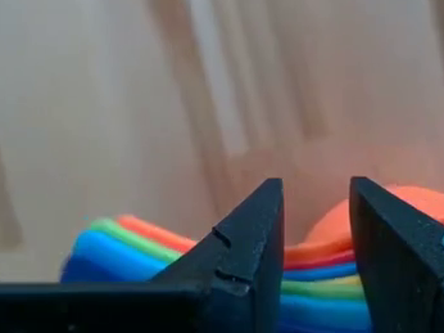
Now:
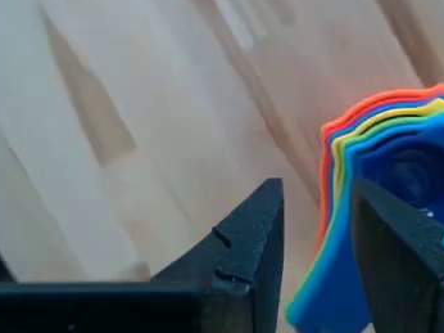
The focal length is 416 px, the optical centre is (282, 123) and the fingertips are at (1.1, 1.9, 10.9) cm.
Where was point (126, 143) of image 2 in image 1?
[8, 236]
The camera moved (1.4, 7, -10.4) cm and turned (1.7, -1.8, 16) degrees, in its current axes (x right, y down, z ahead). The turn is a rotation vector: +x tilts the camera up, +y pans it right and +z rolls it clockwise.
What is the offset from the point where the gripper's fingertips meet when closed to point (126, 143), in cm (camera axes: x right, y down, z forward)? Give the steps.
Same point in image 1: (8, 236)
Lens distortion: small
Without the rotation = (8, 236) rotated by (-1.7, 1.8, -16) degrees = (66, 316)
Shift in y = 316 − 143 = 173 px
Pixels from centre = 316 − 123 = 193 px
Depth = (focal length × move down − pixels from centre × move ahead) / shift = (416 × 7 − 193 × (-10.4)) / 173 = (2912 − (-2007.2)) / 173 = 4919.2 / 173 = 28.4 cm
Right of the camera = (x − centre x) × depth / focal length = (126 − 282) × 28.4 / 416 = -10.6 cm
Down from the camera = (y − centre y) × depth / focal length = (143 − 123) × 28.4 / 416 = 1.4 cm
From the fingertips = (right, down, depth) − fingertips = (-10.6, 1.4, 28.4) − (1.1, 1.9, 10.9) = (-11.7, -0.5, 17.5) cm
Between the fingers? no
